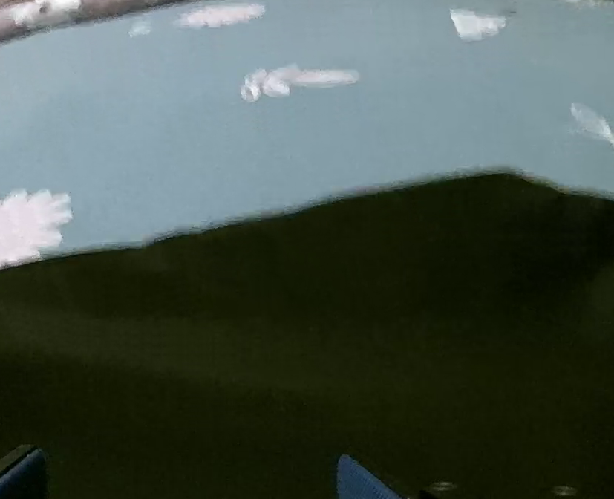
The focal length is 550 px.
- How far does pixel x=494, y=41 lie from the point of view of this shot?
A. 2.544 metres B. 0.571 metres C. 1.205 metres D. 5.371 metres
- B
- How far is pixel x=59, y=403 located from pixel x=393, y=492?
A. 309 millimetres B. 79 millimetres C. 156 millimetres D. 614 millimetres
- C
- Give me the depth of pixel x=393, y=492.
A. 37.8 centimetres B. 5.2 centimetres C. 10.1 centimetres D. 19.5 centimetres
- C
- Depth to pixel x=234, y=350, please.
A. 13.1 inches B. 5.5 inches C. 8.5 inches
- C
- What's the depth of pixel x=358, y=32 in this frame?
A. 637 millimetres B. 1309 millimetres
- A
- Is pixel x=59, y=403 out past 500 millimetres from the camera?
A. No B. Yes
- A
